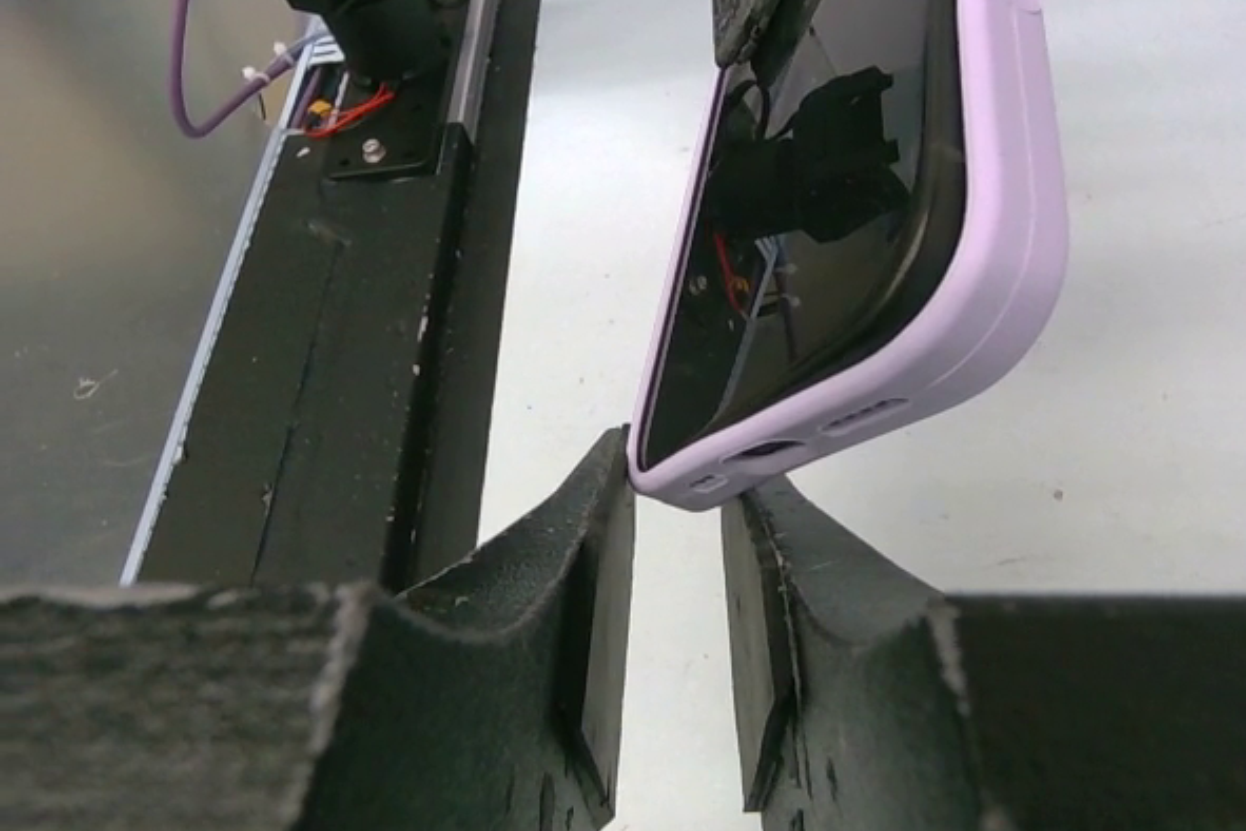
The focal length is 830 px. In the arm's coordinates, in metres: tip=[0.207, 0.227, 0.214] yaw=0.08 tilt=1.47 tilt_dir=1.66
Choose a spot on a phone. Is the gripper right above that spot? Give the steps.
Phone: pixel (797, 300)
Spot straight below the gripper: (677, 446)
Error right in the picture ~ 0.021 m
Error up in the picture ~ -0.007 m (measured in the arm's xy plane; from this camera angle, the point appears above the landing spot)
Picture right, in the arm's axes = (cos(yaw), sin(yaw)) = (cos(0.08), sin(0.08)) = (0.997, 0.080)
Picture up, in the arm's axes = (-sin(yaw), cos(yaw)) = (-0.080, 0.997)
Move = error right * picture right + error up * picture up = 0.021 * (0.997, 0.080) + (-0.007) * (-0.080, 0.997) = (0.021, -0.005) m
Goal = tip + move = (0.207, 0.227) + (0.021, -0.005) = (0.228, 0.222) m
Distance to move = sqrt(0.021**2 + (-0.005)**2) = 0.022 m
Lined up (within 0.02 m)? 0.022 >= 0.02, so no
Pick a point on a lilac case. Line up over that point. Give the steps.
Lilac case: pixel (985, 315)
Spot straight below the gripper: (677, 446)
Error right in the picture ~ 0.036 m
Error up in the picture ~ -0.027 m (measured in the arm's xy plane; from this camera angle, the point appears above the landing spot)
Picture right, in the arm's axes = (cos(yaw), sin(yaw)) = (cos(0.08), sin(0.08)) = (0.997, 0.080)
Picture up, in the arm's axes = (-sin(yaw), cos(yaw)) = (-0.080, 0.997)
Move = error right * picture right + error up * picture up = 0.036 * (0.997, 0.080) + (-0.027) * (-0.080, 0.997) = (0.038, -0.024) m
Goal = tip + move = (0.207, 0.227) + (0.038, -0.024) = (0.245, 0.203) m
Distance to move = sqrt(0.038**2 + (-0.024)**2) = 0.045 m
Lined up before the move (within 0.02 m)? 0.045 >= 0.02, so no
